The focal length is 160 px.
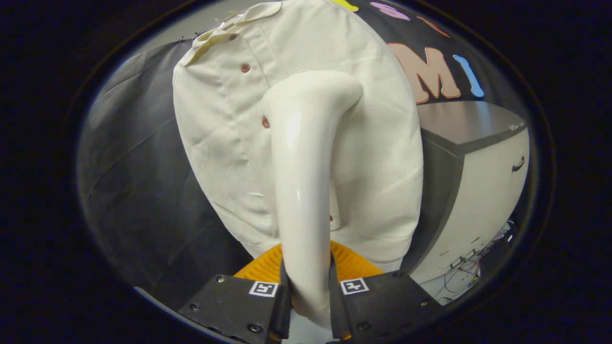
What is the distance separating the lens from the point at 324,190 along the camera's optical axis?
94 mm

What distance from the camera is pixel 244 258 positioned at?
47.0 cm

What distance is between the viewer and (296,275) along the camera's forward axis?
85 millimetres

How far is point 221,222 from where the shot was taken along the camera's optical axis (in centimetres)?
44.2

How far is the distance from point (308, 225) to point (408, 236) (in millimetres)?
154

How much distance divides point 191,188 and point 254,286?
1.526ft

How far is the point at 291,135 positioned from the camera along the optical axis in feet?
0.303

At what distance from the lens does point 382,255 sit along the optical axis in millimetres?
177

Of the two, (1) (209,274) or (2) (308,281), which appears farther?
(1) (209,274)

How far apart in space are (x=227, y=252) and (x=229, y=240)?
0.055 m

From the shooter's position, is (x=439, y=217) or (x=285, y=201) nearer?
(x=285, y=201)

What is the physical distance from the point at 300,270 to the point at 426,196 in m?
0.200

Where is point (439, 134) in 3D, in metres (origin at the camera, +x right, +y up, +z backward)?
(0.145, 0.055, -0.122)

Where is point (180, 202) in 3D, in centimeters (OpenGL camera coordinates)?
(-39.5, -8.6, -35.5)

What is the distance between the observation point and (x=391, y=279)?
60 millimetres

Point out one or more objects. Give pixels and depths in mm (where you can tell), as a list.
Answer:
- white cabinet (483,190)
- cream shirt (220,143)
- garment steamer (306,190): 90 mm

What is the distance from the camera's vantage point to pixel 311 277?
0.084 meters

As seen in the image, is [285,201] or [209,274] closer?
[285,201]
